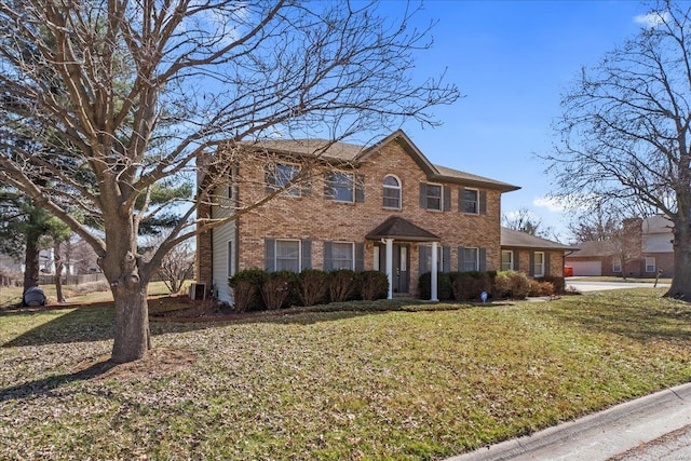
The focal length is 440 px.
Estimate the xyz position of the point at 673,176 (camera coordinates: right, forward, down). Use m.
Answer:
(12.93, 17.22, -2.13)

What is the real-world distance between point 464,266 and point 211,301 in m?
10.8

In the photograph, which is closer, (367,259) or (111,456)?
(111,456)

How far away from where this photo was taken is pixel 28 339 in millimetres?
8805

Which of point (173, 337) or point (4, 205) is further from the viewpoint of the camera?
point (4, 205)

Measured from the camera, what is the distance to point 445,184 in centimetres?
1862

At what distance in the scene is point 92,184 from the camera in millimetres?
13711

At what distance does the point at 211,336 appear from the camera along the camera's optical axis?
840 centimetres

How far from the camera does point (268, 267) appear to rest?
1442 centimetres

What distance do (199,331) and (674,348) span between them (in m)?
9.54

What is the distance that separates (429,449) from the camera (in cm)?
415

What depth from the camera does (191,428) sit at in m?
4.30

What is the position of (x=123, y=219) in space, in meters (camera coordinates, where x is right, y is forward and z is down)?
(-3.18, 6.26, -0.15)

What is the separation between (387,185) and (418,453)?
44.7 feet

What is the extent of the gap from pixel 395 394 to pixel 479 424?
41.0 inches

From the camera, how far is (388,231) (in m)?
15.8

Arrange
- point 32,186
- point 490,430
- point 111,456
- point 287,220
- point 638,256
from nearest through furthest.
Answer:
point 111,456 < point 490,430 < point 32,186 < point 287,220 < point 638,256

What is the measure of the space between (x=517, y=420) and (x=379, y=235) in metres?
11.2

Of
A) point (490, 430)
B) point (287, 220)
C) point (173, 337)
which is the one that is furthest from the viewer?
point (287, 220)

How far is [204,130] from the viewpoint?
609cm

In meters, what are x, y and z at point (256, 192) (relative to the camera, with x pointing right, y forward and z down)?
(-2.89, 14.18, -1.23)

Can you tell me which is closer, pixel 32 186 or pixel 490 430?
pixel 490 430

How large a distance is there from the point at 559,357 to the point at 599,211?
1463 cm
